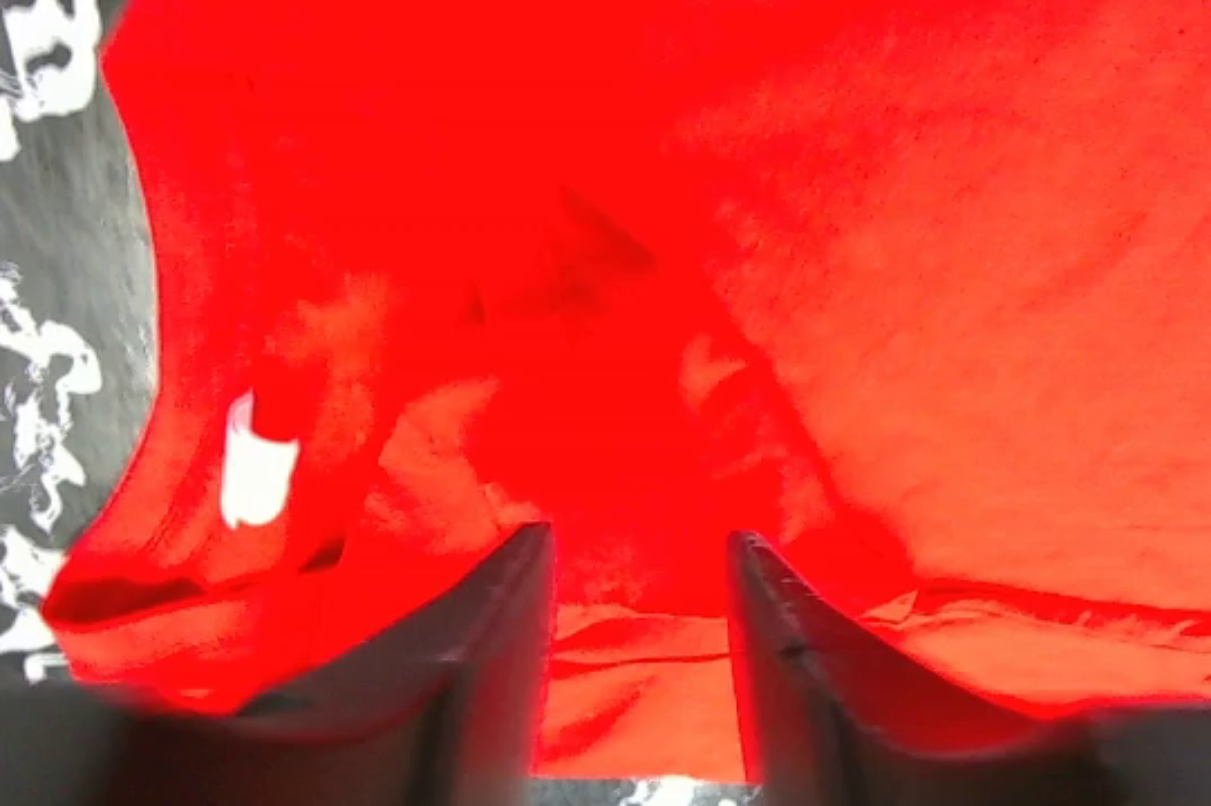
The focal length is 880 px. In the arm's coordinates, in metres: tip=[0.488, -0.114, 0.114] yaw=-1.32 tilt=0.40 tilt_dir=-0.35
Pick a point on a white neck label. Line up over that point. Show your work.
White neck label: at (260, 462)
Spot straight below the gripper: (561, 325)
Error right in the image ~ -0.075 m
Error up in the image ~ -0.020 m
Image right, in the arm's axes = (cos(yaw), sin(yaw)) = (cos(-1.32), sin(-1.32)) = (0.248, -0.969)
Image up, in the arm's axes = (-sin(yaw), cos(yaw)) = (0.969, 0.248)
Move = error right * image right + error up * image up = -0.075 * (0.248, -0.969) + (-0.020) * (0.969, 0.248) = (-0.038, 0.068) m
Target = tip + move = (0.488, -0.114) + (-0.038, 0.068) = (0.450, -0.046) m
Length of the move = sqrt((-0.038)**2 + 0.068**2) = 0.078 m
Lined up before moving (within 0.02 m)? 0.078 >= 0.02, so no
